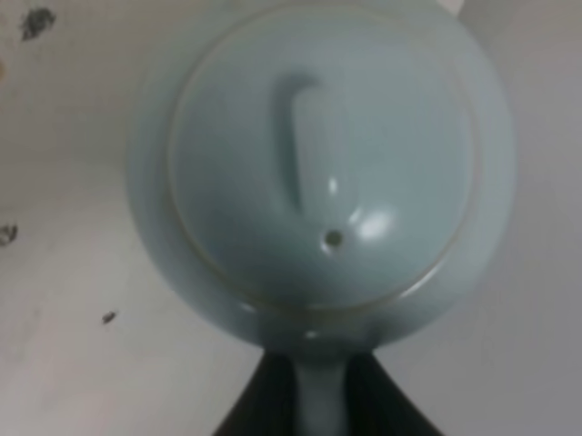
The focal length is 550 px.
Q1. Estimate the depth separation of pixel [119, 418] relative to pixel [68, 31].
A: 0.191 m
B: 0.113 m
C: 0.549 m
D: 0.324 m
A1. A

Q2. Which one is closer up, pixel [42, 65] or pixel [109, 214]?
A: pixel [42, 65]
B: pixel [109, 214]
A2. A

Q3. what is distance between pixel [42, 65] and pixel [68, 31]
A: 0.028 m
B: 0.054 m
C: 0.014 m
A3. C

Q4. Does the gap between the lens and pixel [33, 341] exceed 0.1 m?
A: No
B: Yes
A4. B

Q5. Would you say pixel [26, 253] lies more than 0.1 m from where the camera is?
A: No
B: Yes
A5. B

